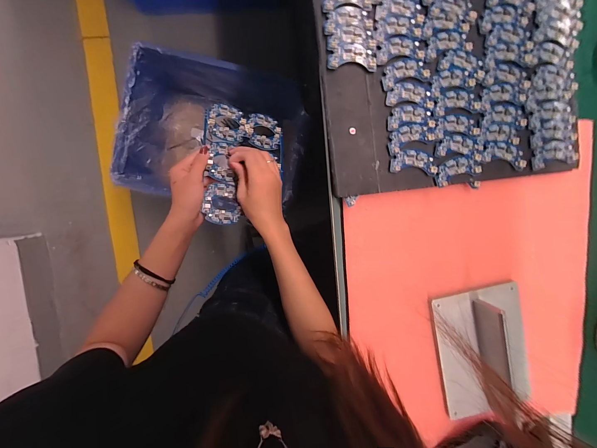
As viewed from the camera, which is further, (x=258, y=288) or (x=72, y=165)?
(x=72, y=165)

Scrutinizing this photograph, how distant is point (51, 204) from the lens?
108.4cm

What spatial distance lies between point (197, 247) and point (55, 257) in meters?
0.545

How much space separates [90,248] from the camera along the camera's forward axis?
3.702ft

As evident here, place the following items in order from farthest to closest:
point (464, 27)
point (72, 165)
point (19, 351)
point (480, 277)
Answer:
1. point (72, 165)
2. point (19, 351)
3. point (480, 277)
4. point (464, 27)

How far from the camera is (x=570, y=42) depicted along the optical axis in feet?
1.256

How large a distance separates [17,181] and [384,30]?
54.35 inches

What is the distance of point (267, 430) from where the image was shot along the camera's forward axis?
21.7 cm

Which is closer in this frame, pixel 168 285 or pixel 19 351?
pixel 168 285

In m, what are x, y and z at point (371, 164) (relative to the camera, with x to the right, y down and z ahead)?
(0.103, -0.084, 0.389)

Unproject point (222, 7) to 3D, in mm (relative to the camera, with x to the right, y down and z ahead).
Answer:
(-255, -722, 918)

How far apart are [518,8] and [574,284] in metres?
0.419

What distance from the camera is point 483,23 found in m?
0.378

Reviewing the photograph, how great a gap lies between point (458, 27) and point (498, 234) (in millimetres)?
307

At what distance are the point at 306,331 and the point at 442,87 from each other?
39.9 centimetres

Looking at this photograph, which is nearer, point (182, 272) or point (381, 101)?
point (381, 101)

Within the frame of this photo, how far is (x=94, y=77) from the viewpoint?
1.035 metres

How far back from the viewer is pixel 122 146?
2.584ft

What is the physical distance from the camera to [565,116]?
1.272 feet

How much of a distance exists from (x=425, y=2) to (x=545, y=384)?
657 mm

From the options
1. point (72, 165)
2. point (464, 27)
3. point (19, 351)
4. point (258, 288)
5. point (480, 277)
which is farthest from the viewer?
point (72, 165)

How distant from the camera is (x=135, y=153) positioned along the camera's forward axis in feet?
2.771

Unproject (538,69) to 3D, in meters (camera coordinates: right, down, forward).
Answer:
(0.335, -0.216, 0.384)
